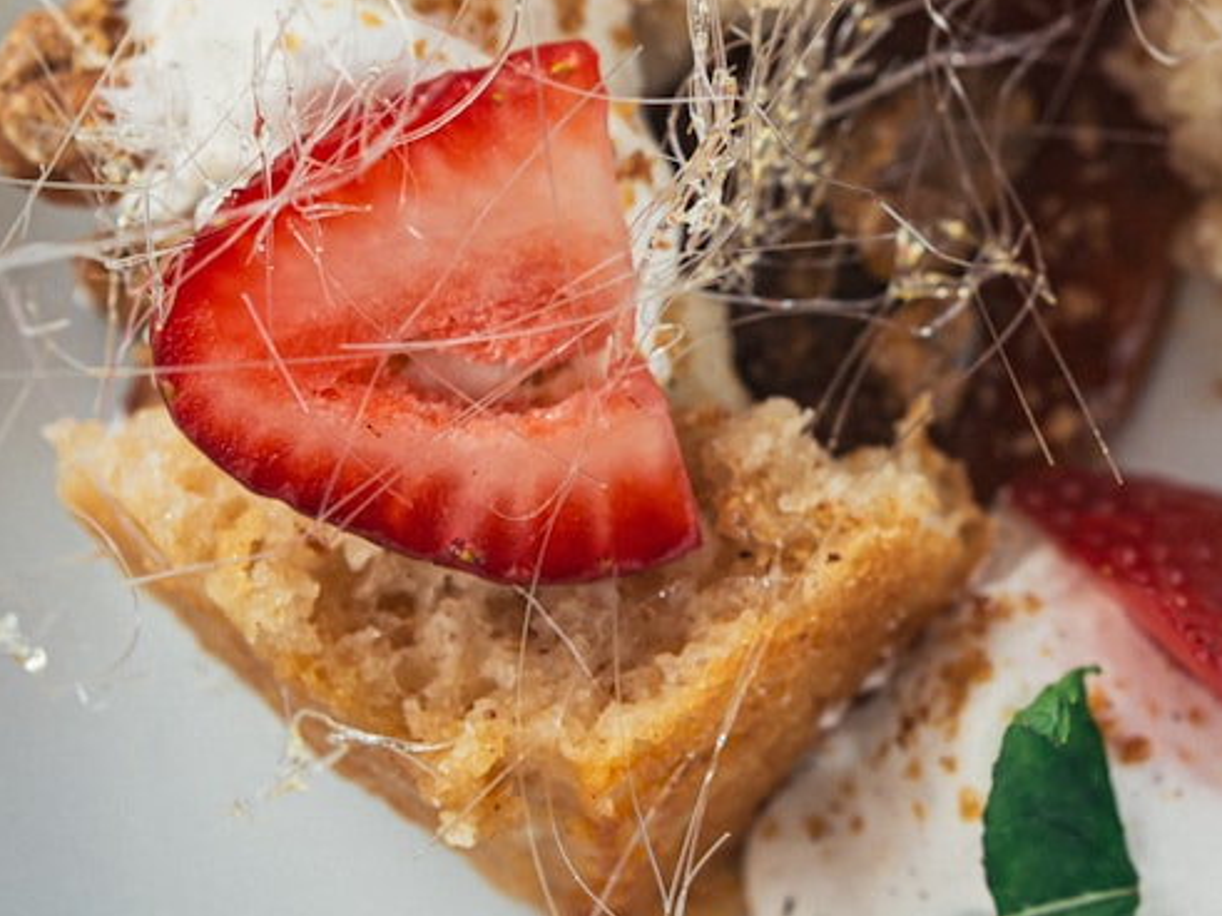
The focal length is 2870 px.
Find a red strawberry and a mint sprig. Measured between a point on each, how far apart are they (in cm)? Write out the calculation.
Red strawberry: at (436, 332), depth ≈ 20.0 cm
Mint sprig: at (1058, 894), depth ≈ 20.7 cm
Difference in the image plane ≈ 6.0 cm
Depth difference = 20.7 − 20.0 = 0.7 cm
Distance = √(difference in the image plane² + depth difference²) = √(6.0² + 0.7²) = 6.0 cm
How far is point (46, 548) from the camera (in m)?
0.232
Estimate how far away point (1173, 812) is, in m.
0.220
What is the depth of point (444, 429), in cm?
19.8
